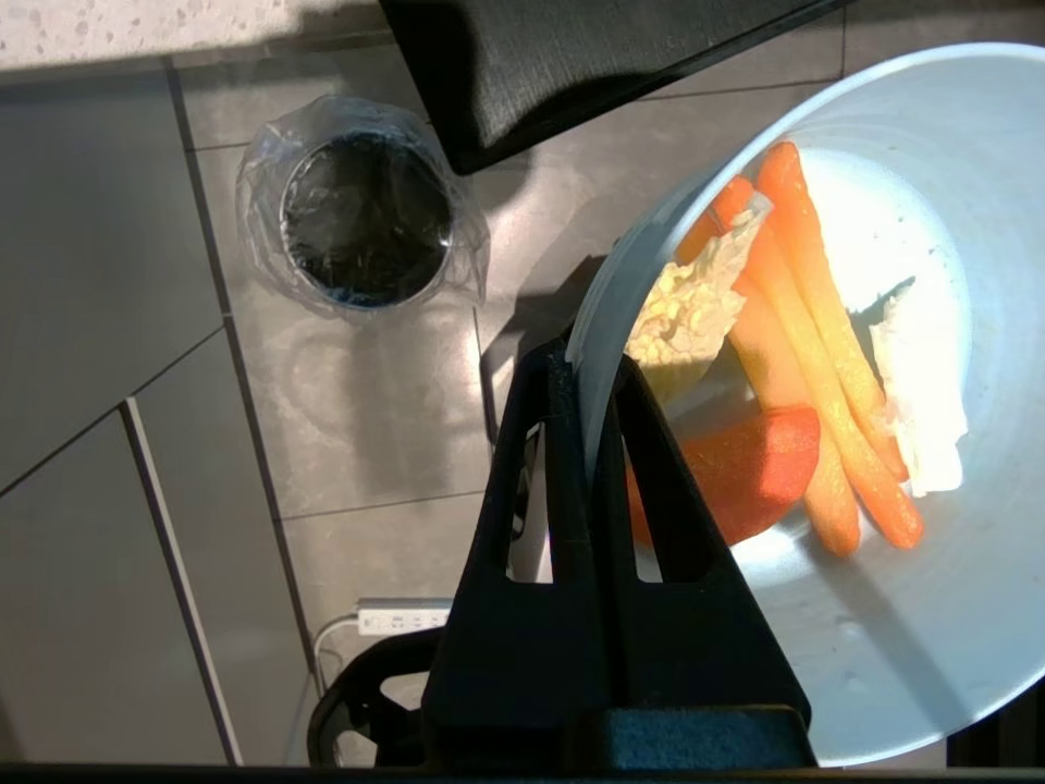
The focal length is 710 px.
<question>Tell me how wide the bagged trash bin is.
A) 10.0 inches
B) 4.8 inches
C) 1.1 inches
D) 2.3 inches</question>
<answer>A)</answer>
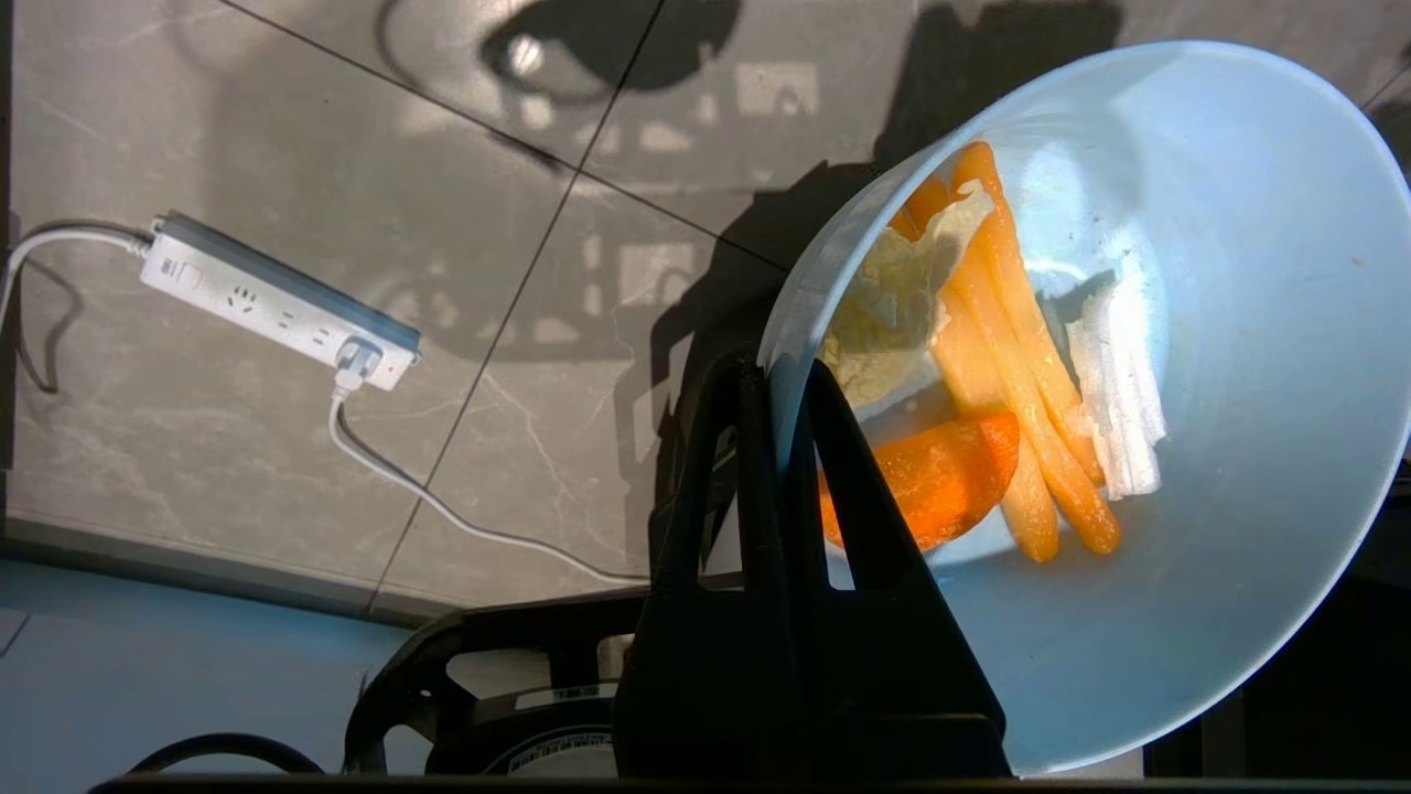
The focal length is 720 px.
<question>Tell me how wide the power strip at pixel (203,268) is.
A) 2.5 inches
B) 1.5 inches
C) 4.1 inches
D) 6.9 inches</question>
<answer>A)</answer>
